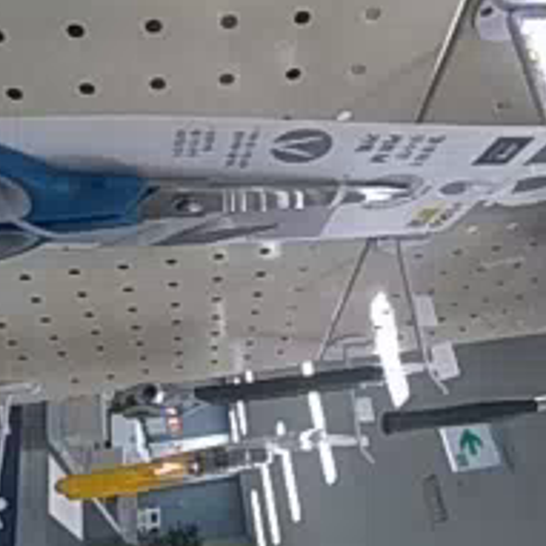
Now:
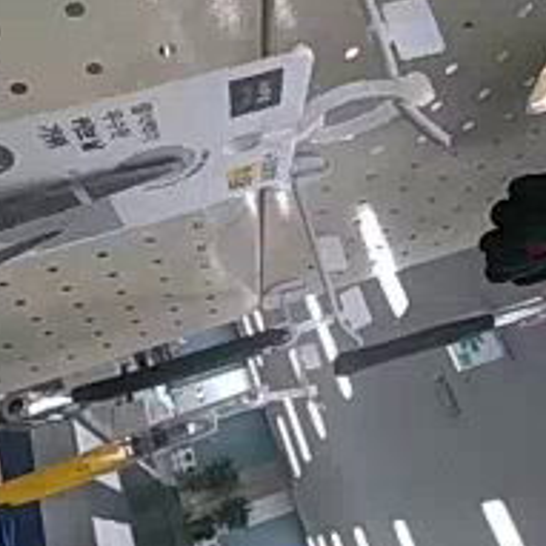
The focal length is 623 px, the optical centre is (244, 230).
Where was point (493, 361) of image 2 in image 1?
[489, 468]
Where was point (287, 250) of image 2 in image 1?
[364, 306]
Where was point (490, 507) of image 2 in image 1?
out of view
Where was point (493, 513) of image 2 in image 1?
out of view
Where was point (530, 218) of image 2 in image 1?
out of view
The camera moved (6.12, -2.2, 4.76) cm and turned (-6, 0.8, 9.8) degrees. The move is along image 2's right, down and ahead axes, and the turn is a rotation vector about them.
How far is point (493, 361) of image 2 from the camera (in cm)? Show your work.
Match in image 1: (489, 468)
Lens distortion: small
With the camera's turn undone = (489, 468) rotated by (6, -0.8, -9.8) degrees = (502, 353)
Disparity in x = 502 − 493 = 9 px, too small to triangulate
Estimated depth ≈ 275.6 cm
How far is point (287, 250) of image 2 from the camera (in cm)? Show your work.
Match in image 1: (364, 306)
Lens distortion: small
With the camera's turn undone = (364, 306) rotated by (6, -0.8, -9.8) degrees = (360, 220)
Disparity in x = 360 − 287 = 73 px
Pixels from centre = 360 − 244 = 116 px
Depth = (focal length × move right − pixels from centre × move ahead) / disparity = (623 × 6.12 − 116 × 4.76) / 73 = (3812.76 − 552.16) / 73 = 3260.6 / 73 = 44.7 cm
